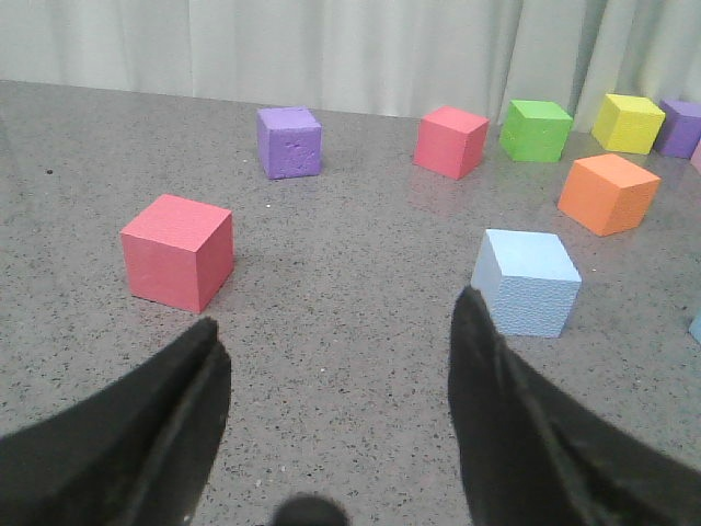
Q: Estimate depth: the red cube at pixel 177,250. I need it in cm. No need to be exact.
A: 38 centimetres from the camera.
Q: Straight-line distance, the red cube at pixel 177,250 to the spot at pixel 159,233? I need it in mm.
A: Somewhere around 22 millimetres.
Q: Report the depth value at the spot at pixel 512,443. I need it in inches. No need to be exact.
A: It's 3 inches away.
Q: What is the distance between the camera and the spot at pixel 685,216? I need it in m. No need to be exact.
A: The camera is 0.60 metres from the spot at pixel 685,216.
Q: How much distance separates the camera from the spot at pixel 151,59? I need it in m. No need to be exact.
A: Depth: 0.75 metres.
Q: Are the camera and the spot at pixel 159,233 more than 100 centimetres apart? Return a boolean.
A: False
